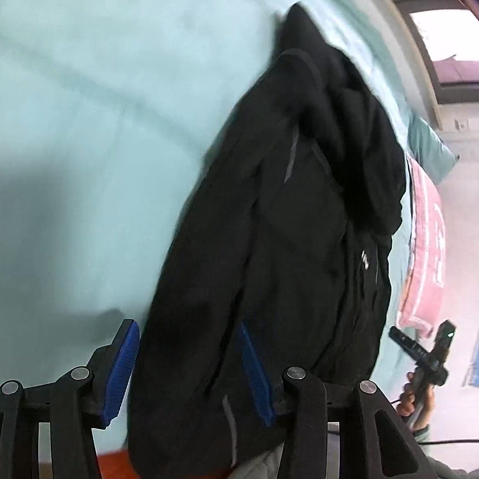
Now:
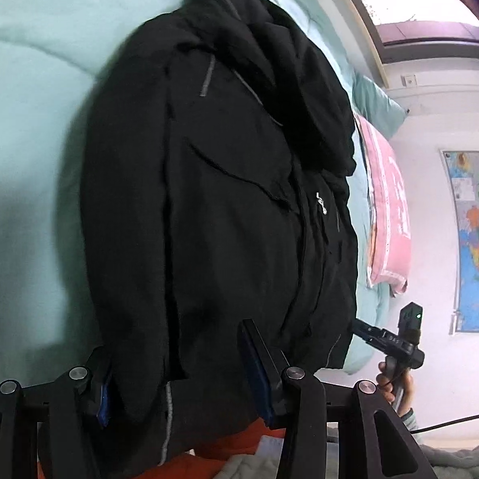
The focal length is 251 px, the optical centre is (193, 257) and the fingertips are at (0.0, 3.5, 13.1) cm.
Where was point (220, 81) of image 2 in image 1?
[300, 161]
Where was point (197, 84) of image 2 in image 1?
[282, 169]
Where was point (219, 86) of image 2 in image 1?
[299, 166]
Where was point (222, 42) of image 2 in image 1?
[306, 117]
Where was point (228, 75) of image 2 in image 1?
[306, 150]
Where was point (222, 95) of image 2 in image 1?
[301, 175]
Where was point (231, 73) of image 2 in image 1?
[309, 148]
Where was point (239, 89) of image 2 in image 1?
[314, 167]
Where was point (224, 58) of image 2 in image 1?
[305, 130]
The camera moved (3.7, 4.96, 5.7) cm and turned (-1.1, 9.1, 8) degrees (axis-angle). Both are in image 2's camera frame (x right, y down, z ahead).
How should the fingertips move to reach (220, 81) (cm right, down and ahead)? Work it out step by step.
In image 1: (300, 161)
Lens distortion: too large to triangulate
Depth by eye ≈ 17.4 cm
Right of the camera ≈ 2.3 cm
Down from the camera ≈ -14.9 cm
Offset = (right, down, depth) - fingertips = (2.3, -14.9, 17.4) - (0.0, 3.5, 13.1) = (2.3, -18.4, 4.3) cm
If I closed now, would that point be between the fingertips? no
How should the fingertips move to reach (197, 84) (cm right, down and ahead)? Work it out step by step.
In image 1: (282, 169)
Lens distortion: too large to triangulate
Depth by eye ≈ 15.5 cm
Right of the camera ≈ 0.3 cm
Down from the camera ≈ -12.9 cm
Offset = (right, down, depth) - fingertips = (0.3, -12.9, 15.5) - (0.0, 3.5, 13.1) = (0.3, -16.4, 2.4) cm
If I closed now, would that point be between the fingertips? no
